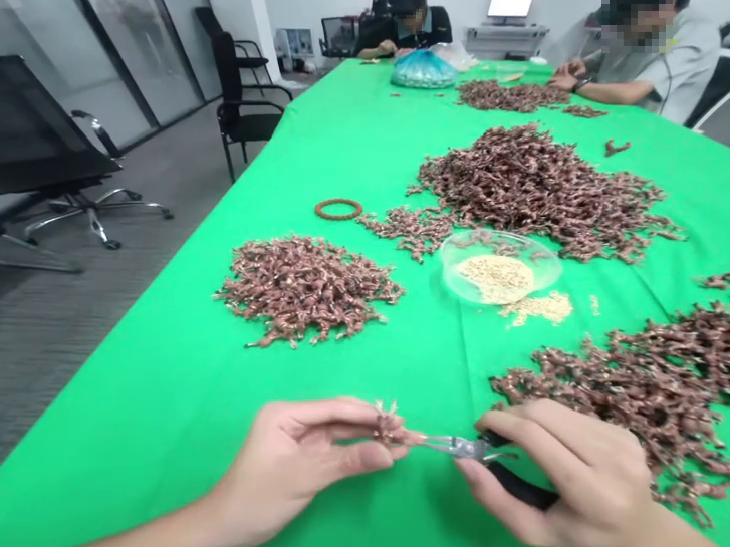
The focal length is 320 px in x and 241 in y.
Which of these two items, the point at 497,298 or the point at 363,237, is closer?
the point at 497,298

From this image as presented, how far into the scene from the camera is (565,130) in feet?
3.140

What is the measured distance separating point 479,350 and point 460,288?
4.46 inches

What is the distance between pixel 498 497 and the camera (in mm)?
165

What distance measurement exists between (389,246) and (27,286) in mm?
1884

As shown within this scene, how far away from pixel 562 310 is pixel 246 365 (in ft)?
1.230

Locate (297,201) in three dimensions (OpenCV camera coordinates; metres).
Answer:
(-0.124, -0.177, 0.599)

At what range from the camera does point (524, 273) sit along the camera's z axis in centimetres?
40.3

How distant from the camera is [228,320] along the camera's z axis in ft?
1.202

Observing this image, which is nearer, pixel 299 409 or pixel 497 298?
pixel 299 409

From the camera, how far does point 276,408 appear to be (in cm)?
21.0

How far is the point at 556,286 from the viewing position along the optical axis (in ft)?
1.380

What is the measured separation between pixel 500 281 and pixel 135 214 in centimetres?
205.6

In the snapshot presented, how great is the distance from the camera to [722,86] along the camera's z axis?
48.37 inches

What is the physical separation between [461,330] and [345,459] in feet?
0.746

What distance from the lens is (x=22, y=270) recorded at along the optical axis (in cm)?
153.6

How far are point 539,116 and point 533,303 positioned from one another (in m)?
1.041

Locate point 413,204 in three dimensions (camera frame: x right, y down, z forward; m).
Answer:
(0.089, -0.168, 0.588)

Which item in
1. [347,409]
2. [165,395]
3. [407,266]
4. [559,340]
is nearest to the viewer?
[347,409]

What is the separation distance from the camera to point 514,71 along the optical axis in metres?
1.454

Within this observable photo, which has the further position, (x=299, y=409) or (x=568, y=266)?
(x=568, y=266)

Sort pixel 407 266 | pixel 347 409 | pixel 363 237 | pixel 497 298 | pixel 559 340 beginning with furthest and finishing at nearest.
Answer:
pixel 363 237 → pixel 407 266 → pixel 497 298 → pixel 559 340 → pixel 347 409

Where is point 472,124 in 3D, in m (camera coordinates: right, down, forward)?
(0.328, -0.604, 0.993)
